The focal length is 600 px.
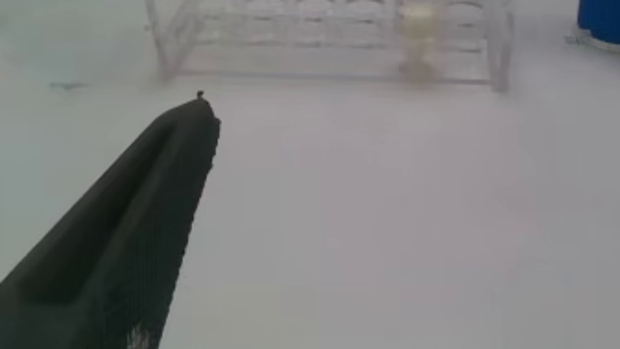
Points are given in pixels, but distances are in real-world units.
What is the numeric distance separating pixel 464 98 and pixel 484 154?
0.057 meters

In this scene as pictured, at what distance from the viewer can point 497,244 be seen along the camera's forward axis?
0.298 m

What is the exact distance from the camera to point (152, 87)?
424 mm

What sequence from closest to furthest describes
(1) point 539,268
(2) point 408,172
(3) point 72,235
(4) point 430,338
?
1. (3) point 72,235
2. (4) point 430,338
3. (1) point 539,268
4. (2) point 408,172

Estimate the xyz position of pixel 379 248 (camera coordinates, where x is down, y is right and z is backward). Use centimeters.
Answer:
(3.7, 3.6, -30.2)

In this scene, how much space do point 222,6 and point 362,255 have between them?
0.201 metres

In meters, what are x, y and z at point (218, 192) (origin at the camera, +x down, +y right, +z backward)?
(0.010, -0.049, -0.342)

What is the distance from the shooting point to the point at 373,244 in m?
0.305

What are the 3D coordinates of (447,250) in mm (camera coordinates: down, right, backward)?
(38, 70, -297)

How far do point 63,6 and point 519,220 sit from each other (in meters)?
0.411

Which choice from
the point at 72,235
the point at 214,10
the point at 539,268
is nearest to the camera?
the point at 72,235

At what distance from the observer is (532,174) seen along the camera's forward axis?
33.2 centimetres

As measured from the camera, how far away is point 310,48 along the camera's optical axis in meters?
0.424

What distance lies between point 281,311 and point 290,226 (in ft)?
0.169

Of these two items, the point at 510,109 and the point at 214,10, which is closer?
the point at 510,109

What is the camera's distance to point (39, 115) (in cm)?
40.7

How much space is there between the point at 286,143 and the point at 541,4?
0.273m

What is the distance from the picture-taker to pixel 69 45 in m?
0.473

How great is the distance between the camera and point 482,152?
1.150 feet

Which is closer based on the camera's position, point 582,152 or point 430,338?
point 430,338

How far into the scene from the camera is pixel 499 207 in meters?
0.316

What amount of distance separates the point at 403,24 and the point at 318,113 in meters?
0.079

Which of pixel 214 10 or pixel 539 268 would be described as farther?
pixel 214 10
